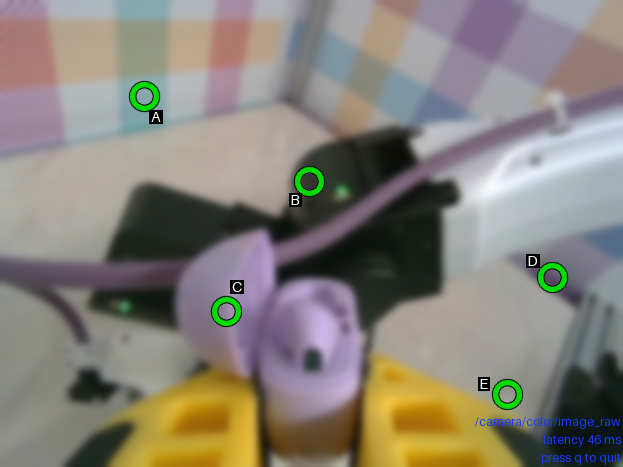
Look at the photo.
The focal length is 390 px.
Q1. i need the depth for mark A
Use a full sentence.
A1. Mark A has a depth from the camera of 0.658 m.

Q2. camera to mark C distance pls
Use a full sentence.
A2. From the lens, mark C is about 0.067 m away.

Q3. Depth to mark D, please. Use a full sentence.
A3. Measured from the camera, mark D is 0.731 m away.

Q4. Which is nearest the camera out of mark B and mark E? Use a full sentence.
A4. Between mark B and mark E, the one closer to the camera is mark B.

